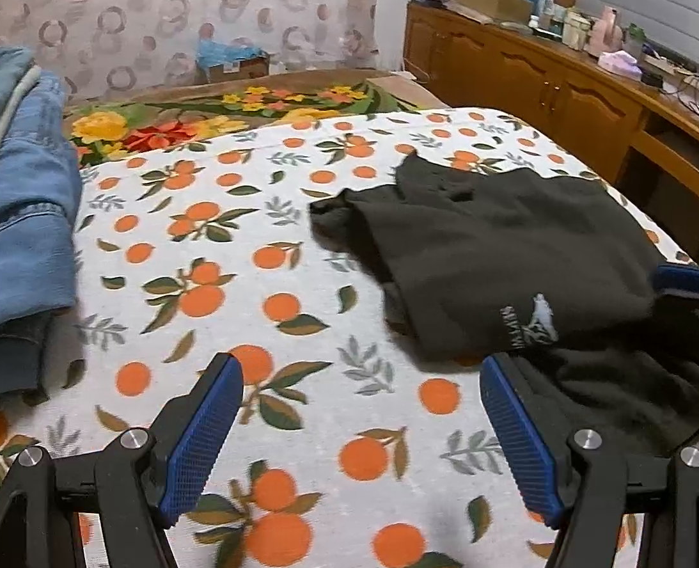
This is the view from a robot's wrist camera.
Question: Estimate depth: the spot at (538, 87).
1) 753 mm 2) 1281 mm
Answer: 2) 1281 mm

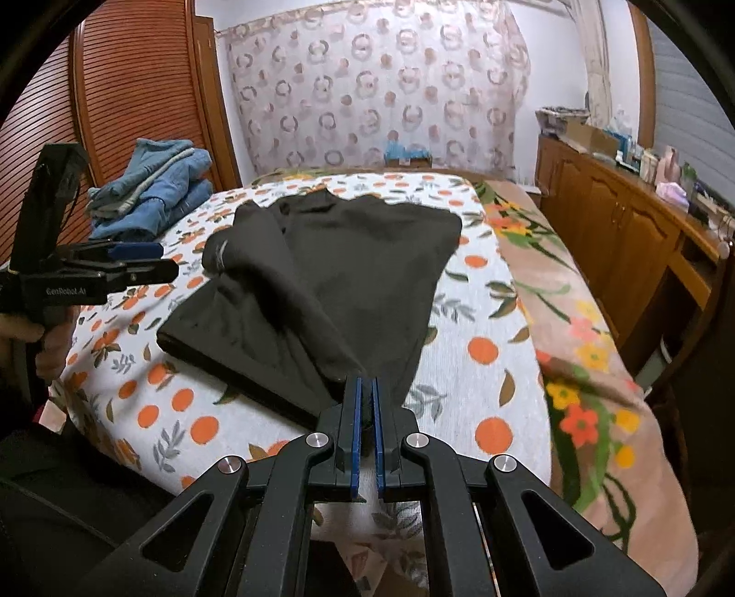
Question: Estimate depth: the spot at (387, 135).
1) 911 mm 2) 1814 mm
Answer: 2) 1814 mm

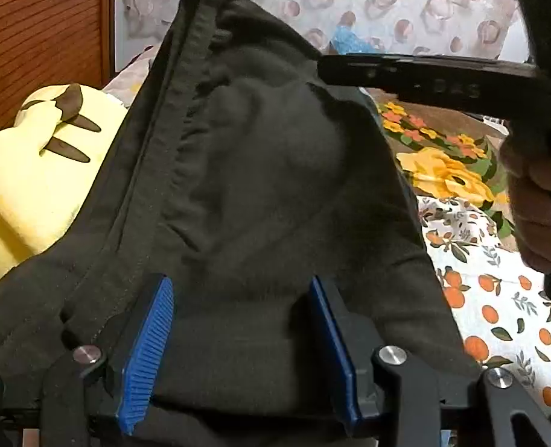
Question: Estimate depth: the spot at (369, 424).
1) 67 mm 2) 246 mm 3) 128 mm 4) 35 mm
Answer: 1) 67 mm

